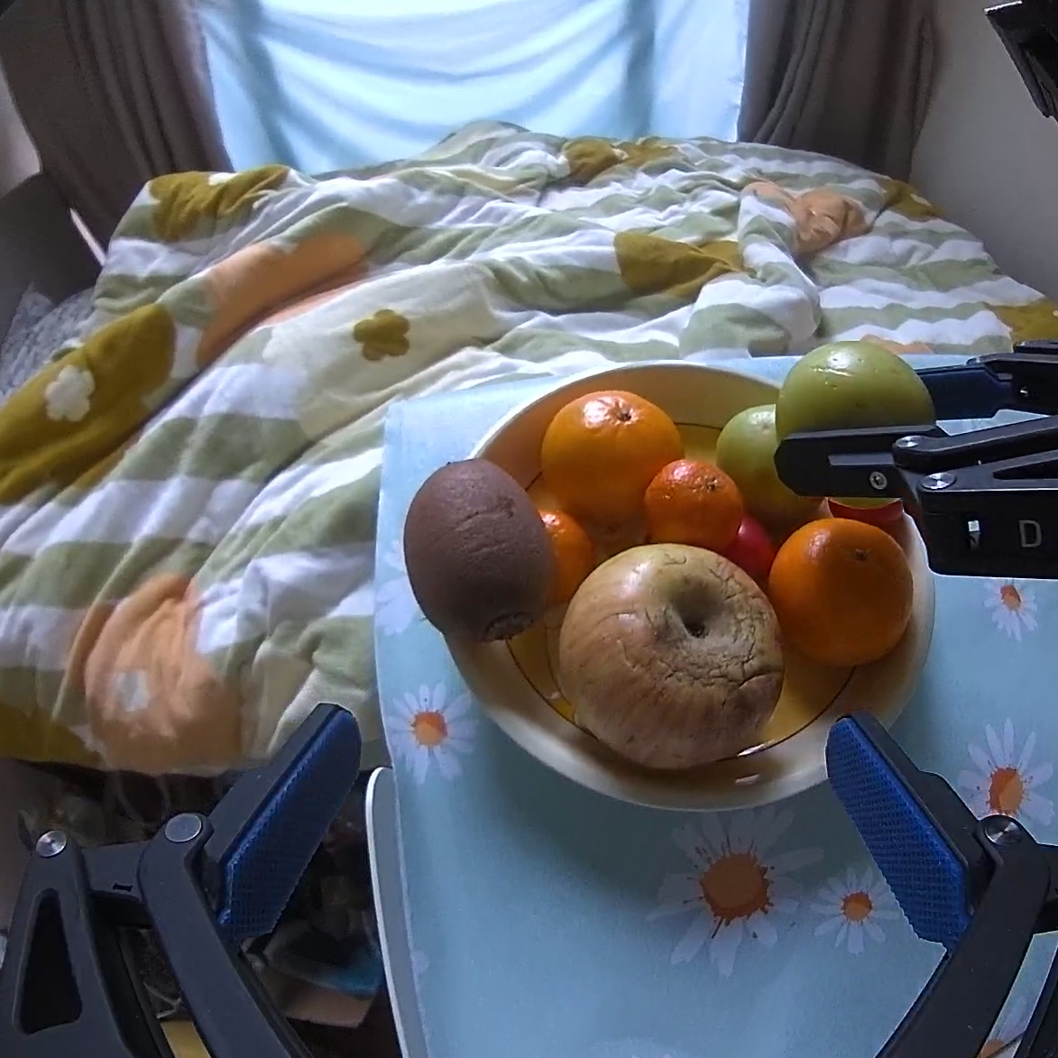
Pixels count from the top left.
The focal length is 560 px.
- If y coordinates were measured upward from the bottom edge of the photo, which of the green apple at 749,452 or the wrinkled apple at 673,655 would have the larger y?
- The green apple.
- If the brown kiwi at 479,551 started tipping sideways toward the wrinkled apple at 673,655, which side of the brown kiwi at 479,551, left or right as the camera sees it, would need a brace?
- Right.
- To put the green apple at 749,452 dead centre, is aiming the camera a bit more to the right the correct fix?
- Yes.
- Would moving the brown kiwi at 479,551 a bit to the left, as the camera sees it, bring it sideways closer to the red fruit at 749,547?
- No.
